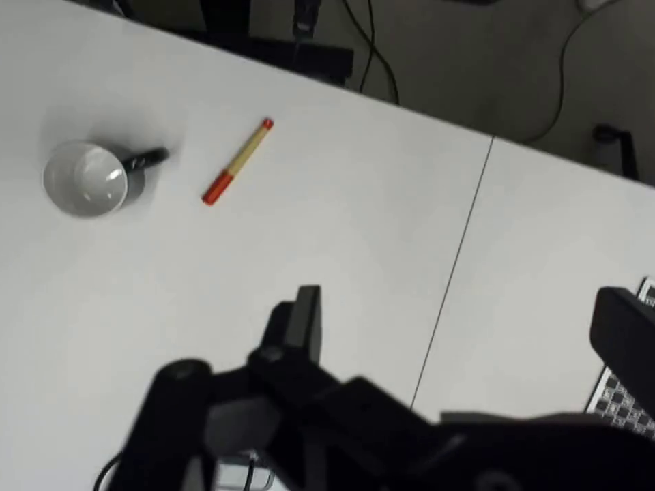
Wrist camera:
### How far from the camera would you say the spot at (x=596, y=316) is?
15 cm

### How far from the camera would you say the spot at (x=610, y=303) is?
15 cm

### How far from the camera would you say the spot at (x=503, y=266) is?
71 cm

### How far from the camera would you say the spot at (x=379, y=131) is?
66 cm

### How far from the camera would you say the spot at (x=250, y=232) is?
66 cm

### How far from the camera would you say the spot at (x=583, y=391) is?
76 cm

